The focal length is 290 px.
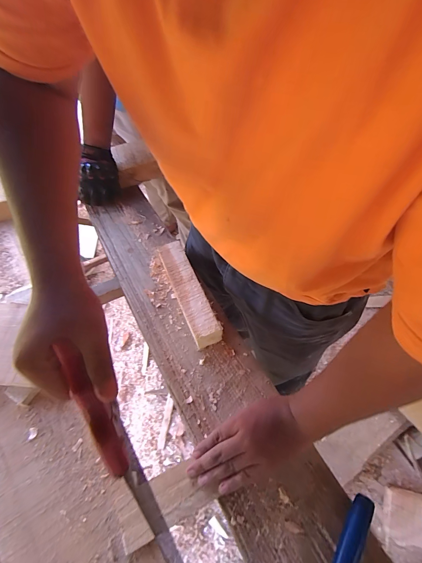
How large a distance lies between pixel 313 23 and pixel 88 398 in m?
0.292

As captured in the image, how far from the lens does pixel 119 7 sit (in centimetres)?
18.9

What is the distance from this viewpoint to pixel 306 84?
0.461 feet

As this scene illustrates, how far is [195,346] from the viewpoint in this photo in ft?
1.705

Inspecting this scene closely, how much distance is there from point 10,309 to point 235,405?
446mm

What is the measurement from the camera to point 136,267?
643 millimetres

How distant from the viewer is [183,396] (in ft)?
1.545

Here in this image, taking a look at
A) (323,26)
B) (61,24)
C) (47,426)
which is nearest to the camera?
(323,26)

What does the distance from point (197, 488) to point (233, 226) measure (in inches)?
13.92

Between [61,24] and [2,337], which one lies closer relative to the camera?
[61,24]

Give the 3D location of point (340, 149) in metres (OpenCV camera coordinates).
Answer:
(0.070, -0.071, 0.155)

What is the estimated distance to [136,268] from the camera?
643mm

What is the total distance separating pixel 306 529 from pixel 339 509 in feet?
0.166

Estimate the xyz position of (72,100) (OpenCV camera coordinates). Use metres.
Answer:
(-0.151, -0.198, 0.313)

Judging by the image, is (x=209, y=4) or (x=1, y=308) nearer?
(x=209, y=4)

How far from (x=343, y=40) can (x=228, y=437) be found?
420mm

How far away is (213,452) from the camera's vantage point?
1.297 feet

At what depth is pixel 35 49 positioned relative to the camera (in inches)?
10.04

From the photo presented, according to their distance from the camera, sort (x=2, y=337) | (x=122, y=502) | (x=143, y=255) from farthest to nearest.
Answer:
1. (x=143, y=255)
2. (x=2, y=337)
3. (x=122, y=502)

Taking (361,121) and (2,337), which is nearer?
(361,121)

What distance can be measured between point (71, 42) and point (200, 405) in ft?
1.551

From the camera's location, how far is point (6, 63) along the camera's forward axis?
26.7cm

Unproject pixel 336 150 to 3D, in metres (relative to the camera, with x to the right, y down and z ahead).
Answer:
(0.069, -0.072, 0.157)
